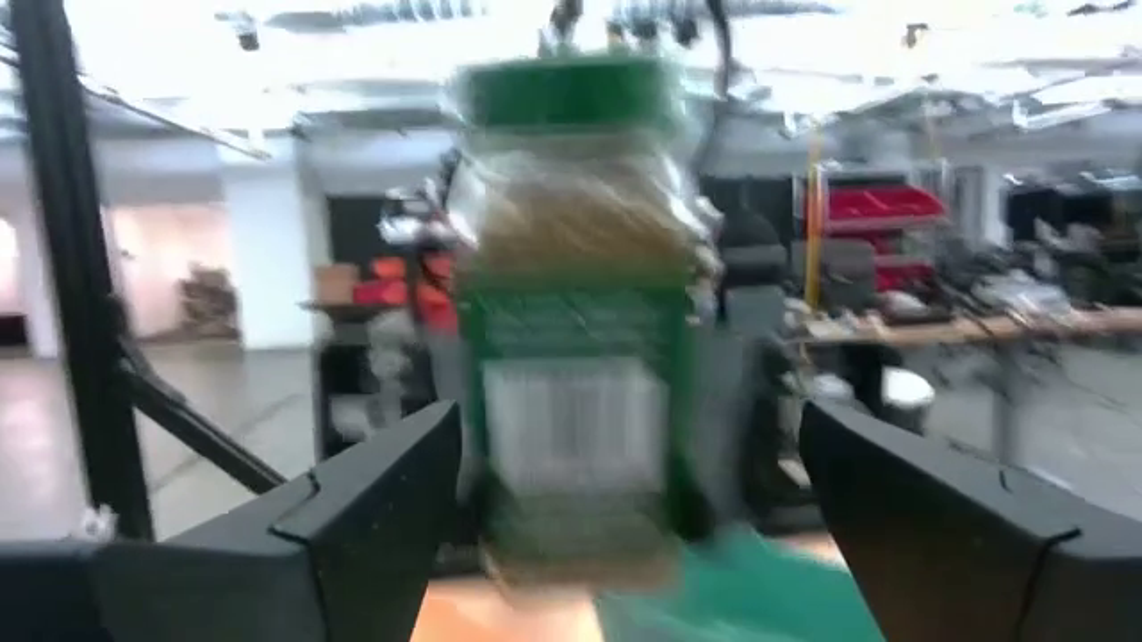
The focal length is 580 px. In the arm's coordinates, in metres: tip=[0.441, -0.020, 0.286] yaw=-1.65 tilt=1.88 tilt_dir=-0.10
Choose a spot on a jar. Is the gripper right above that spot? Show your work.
Jar: at (571, 359)
Spot straight below the gripper: (629, 420)
Error right in the picture ≈ -0.010 m
Error up in the picture ≈ 0.001 m
Picture right, in the arm's axes = (cos(yaw), sin(yaw)) = (cos(-1.65), sin(-1.65)) = (-0.079, -0.997)
Picture up, in the arm's axes = (-sin(yaw), cos(yaw)) = (0.997, -0.079)
Move = error right × picture right + error up × picture up = -0.010 × (-0.079, -0.997) + 0.001 × (0.997, -0.079) = (0.002, 0.010) m
Target = tip + move = (0.441, -0.020) + (0.002, 0.010) = (0.443, -0.010) m
Length of the move = √(0.002² + 0.010²) = 0.010 m
Lined up (within 0.02 m)? 0.010 < 0.02, so yes
